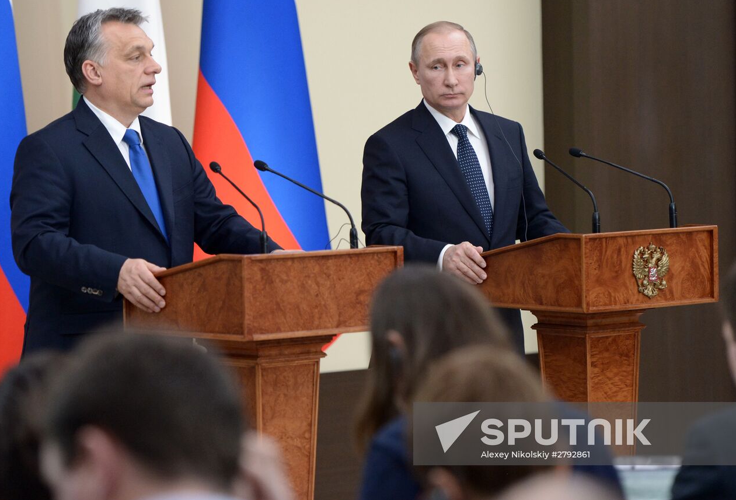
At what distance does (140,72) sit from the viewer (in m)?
7.11

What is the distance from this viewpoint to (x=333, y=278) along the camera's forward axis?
608cm

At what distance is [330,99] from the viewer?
11.1 metres

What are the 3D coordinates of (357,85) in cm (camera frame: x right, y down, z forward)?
(-6, -87, 1127)

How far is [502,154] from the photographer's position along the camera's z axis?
8120mm

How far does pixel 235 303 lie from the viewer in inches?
228

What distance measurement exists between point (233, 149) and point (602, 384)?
2.96 meters

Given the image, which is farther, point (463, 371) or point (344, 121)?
point (344, 121)

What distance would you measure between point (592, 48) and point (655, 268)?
5228 millimetres

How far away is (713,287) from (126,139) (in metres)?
2.02

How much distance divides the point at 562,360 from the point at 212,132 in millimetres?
2848

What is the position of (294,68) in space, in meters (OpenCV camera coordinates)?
(-0.34, -0.84, 9.80)

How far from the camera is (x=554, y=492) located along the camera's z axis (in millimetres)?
1523

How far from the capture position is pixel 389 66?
1141 cm

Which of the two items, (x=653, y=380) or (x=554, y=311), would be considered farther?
(x=653, y=380)

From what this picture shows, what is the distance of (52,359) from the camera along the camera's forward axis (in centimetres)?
308

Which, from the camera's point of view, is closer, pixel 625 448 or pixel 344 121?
pixel 625 448

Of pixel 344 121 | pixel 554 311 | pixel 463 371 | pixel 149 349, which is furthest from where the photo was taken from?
pixel 344 121

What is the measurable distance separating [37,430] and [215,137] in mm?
6770

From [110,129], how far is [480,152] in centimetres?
171

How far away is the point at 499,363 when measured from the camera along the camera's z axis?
2.66 m

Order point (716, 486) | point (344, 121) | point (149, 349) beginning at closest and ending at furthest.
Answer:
point (149, 349), point (716, 486), point (344, 121)

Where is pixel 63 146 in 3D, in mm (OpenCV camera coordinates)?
(-980, -332, 6847)
